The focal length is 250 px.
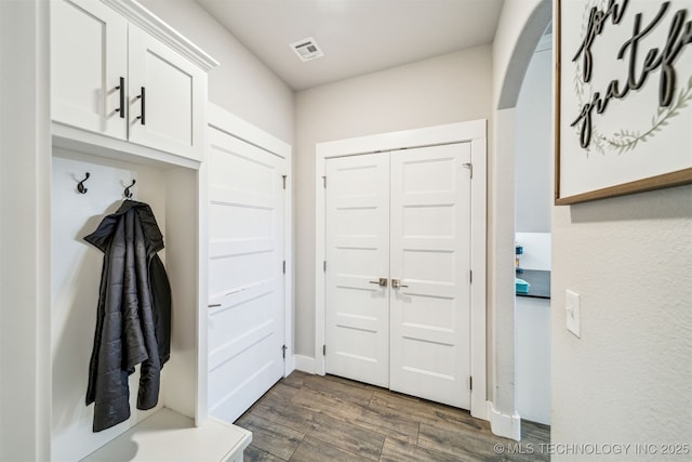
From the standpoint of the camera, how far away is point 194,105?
4.02ft

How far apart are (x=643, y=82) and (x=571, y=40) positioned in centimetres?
37

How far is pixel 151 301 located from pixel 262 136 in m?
1.41

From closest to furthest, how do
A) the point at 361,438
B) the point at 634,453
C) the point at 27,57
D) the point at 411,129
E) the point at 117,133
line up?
the point at 634,453
the point at 27,57
the point at 117,133
the point at 361,438
the point at 411,129

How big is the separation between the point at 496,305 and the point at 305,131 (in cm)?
219

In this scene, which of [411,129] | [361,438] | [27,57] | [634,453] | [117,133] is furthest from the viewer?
[411,129]

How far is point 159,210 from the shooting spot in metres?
1.34

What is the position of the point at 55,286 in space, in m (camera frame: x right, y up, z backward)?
(-1.15, -0.22, -1.01)

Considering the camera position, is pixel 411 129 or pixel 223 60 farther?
pixel 411 129

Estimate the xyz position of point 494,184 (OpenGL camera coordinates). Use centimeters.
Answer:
(104, 33, -178)

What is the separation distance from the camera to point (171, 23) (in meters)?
1.40

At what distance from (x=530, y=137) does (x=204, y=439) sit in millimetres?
3201

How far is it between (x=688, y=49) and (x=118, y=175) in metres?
1.76

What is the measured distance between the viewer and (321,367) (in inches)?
93.8

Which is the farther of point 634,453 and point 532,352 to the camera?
point 532,352

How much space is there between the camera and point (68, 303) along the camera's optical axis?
41.3 inches

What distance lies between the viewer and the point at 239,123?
6.01 ft

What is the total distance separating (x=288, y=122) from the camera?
7.94 feet

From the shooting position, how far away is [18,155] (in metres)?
0.59

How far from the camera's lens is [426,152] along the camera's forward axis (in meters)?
2.04

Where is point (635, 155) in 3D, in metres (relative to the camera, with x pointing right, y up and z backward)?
(0.51, 0.13, -0.45)

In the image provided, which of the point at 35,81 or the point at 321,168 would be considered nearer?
the point at 35,81

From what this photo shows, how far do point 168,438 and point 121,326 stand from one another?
0.59 metres
